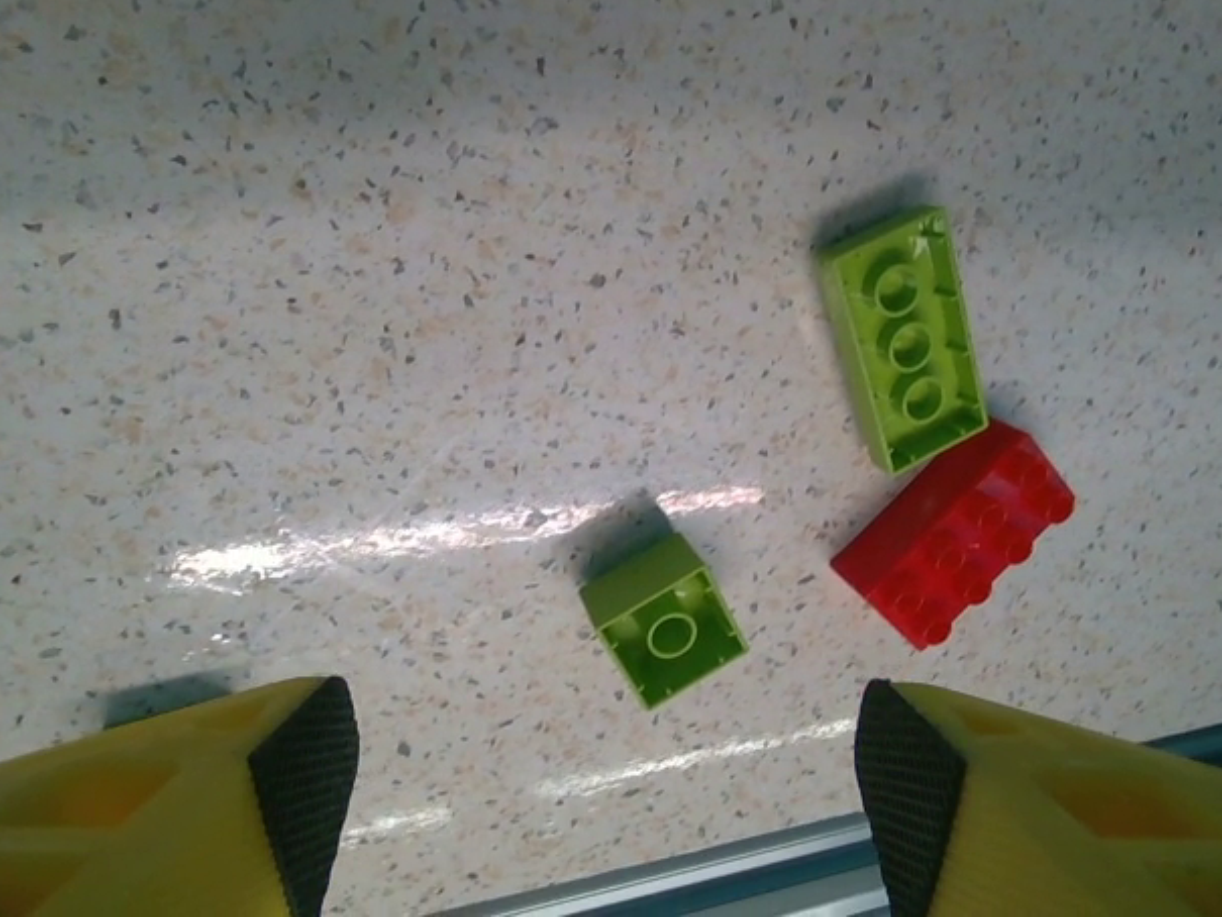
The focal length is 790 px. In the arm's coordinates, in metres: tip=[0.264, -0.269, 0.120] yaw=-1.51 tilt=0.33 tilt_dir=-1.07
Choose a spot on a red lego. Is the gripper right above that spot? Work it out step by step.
Red lego: at (970, 518)
Going straight down, the gripper lands at: (476, 433)
Gap right in the picture ≈ 0.130 m
Gap up in the picture ≈ -0.030 m
Picture right, in the arm's axes = (cos(yaw), sin(yaw)) = (cos(-1.51), sin(-1.51)) = (0.061, -0.998)
Picture up, in the arm's axes = (-sin(yaw), cos(yaw)) = (0.998, 0.061)
Move = gap right × picture right + gap up × picture up = 0.130 × (0.061, -0.998) + (-0.030) × (0.998, 0.061) = (-0.022, -0.132) m
Target = tip + move = (0.264, -0.269) + (-0.022, -0.132) = (0.242, -0.401) m
Length of the move = √((-0.022)² + (-0.132)²) = 0.134 m
Lined up (within 0.02 m)? 0.134 ≥ 0.02, so no
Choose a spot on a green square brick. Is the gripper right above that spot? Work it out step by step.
Green square brick: at (657, 608)
Going straight down, the gripper lands at: (476, 433)
Gap right in the picture ≈ 0.040 m
Gap up in the picture ≈ -0.045 m
Picture right, in the arm's axes = (cos(yaw), sin(yaw)) = (cos(-1.51), sin(-1.51)) = (0.061, -0.998)
Picture up, in the arm's axes = (-sin(yaw), cos(yaw)) = (0.998, 0.061)
Move = gap right × picture right + gap up × picture up = 0.040 × (0.061, -0.998) + (-0.045) × (0.998, 0.061) = (-0.042, -0.043) m
Target = tip + move = (0.264, -0.269) + (-0.042, -0.043) = (0.222, -0.312) m
Length of the move = √((-0.042)² + (-0.043)²) = 0.060 m
Lined up (within 0.02 m)? 0.060 ≥ 0.02, so no
